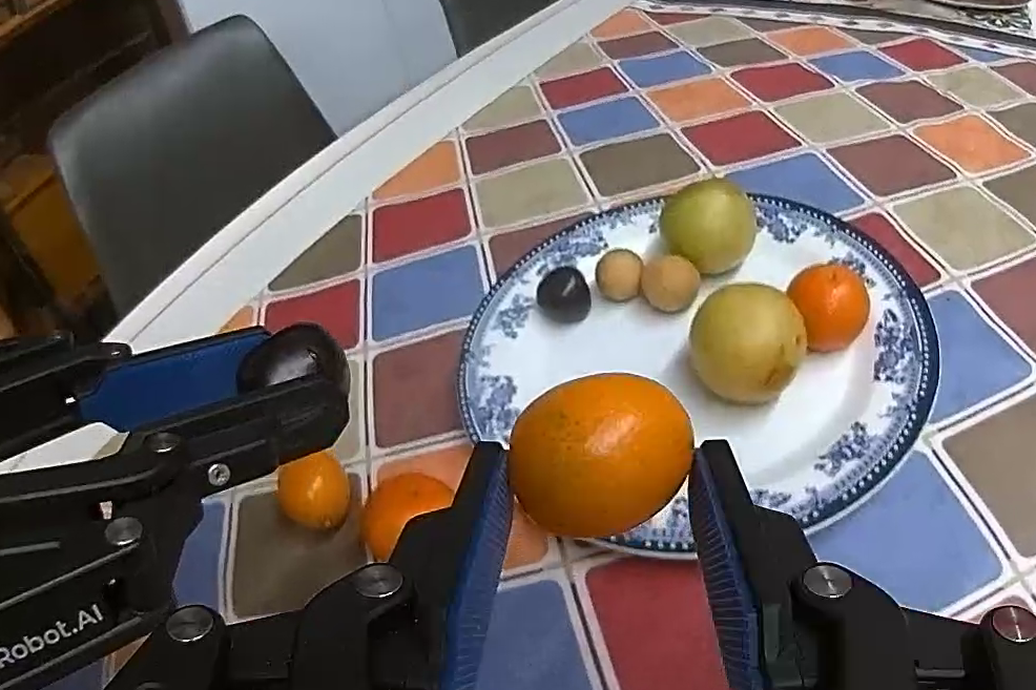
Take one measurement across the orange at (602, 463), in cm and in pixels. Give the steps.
Physical span: about 3.0 cm
Endpoints: (583, 377), (618, 533)
Span in the image = sqrt((618 - 583)^2 + (533 - 377)^2) = 160 px
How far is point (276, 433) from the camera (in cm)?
12.8
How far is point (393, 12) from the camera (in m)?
1.14
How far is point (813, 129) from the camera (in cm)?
44.1
